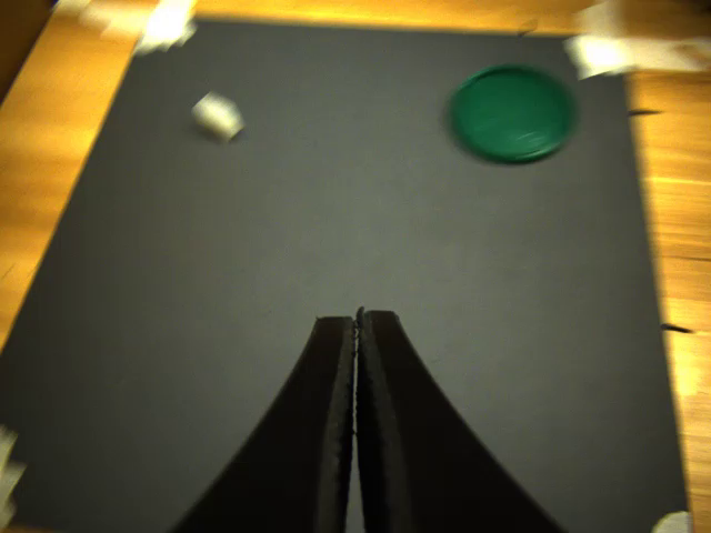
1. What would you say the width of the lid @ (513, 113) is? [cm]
About 8.6 cm.
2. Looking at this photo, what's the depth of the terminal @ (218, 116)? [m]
Close to 0.482 m.
